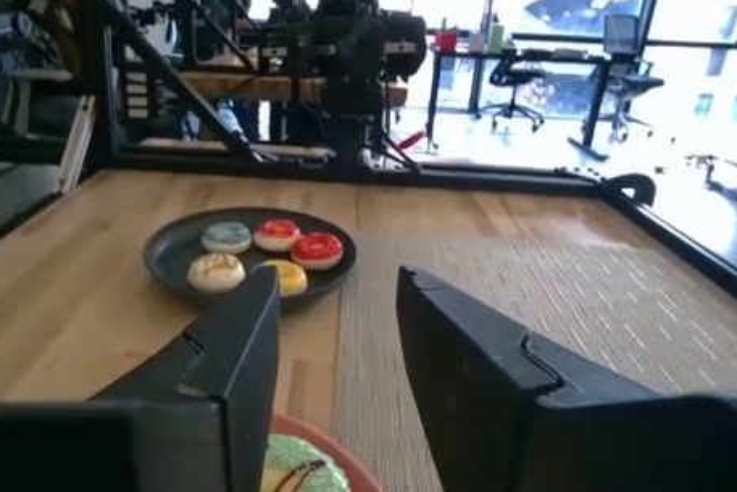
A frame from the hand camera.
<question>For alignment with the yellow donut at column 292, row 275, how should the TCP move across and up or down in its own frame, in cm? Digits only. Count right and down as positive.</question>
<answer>(-1.8, 15.5)</answer>
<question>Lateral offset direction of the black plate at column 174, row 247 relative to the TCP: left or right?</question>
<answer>left</answer>
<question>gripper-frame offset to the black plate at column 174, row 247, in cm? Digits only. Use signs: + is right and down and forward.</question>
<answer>(-13.3, 15.8, 36.8)</answer>
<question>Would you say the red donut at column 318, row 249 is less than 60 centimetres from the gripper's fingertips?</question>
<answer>Yes.</answer>
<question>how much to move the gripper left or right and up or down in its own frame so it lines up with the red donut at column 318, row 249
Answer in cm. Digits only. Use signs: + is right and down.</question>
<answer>(0.6, 15.5)</answer>
